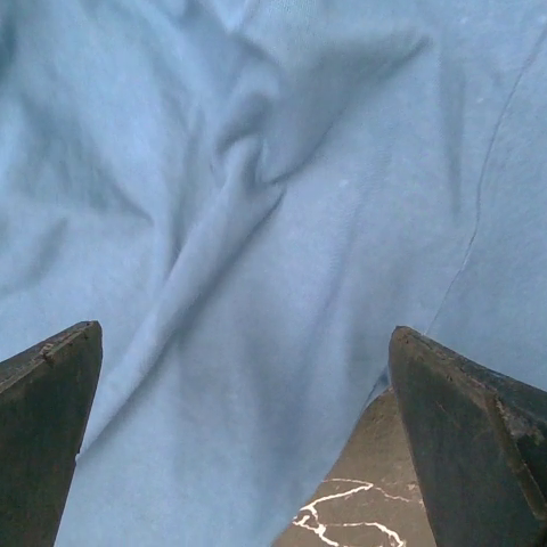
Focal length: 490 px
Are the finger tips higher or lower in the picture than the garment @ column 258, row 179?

In the picture, the finger tips appear lower than the garment @ column 258, row 179.

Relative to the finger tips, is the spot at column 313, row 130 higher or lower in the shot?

The spot at column 313, row 130 is higher in the shot.

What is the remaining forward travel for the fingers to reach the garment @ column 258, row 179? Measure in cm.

Around 6.8 centimetres to go.

